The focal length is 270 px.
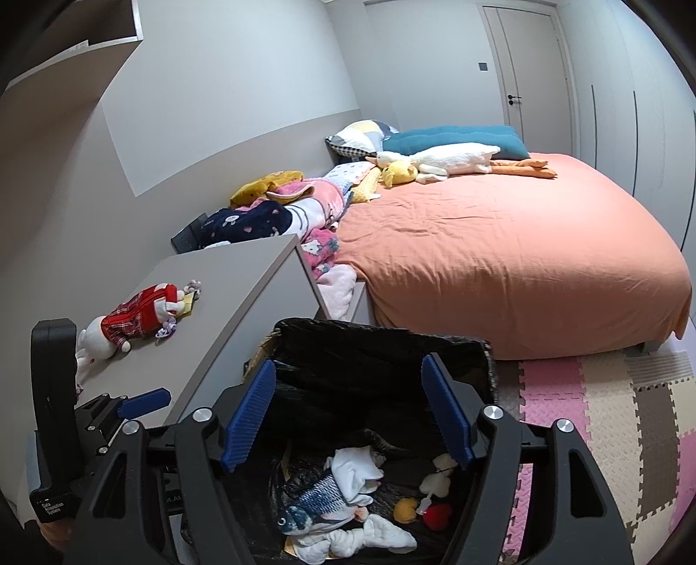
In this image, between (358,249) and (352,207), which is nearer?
(358,249)

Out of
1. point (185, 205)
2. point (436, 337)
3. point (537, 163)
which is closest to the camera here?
point (436, 337)

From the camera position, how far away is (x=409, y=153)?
1.607m

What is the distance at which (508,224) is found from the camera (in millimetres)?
858

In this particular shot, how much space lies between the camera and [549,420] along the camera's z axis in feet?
2.178

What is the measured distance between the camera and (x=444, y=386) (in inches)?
3.51

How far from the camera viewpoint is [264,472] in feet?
1.142

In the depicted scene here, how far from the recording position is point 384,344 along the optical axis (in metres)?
0.351

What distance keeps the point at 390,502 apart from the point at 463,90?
312.9cm

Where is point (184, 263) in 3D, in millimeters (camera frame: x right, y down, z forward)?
(-412, -75, 579)

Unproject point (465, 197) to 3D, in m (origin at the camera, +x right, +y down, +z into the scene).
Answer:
(0.541, -0.440, 1.099)

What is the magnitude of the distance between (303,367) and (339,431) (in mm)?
147

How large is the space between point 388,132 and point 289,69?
37.71 inches

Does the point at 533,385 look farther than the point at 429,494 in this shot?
Yes

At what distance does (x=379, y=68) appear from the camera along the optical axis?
2.054 m

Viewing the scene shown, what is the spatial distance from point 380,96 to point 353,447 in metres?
3.006

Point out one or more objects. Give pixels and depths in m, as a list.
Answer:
- orange bed [522, 252]: 0.729 m
- yellow plush [398, 174]: 1.359 m
- black bag [383, 337]: 0.346 m
- grey desk [244, 296]: 0.375 m
- blue fish plush [318, 500]: 0.303 m

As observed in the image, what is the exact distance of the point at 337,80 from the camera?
74.59 inches
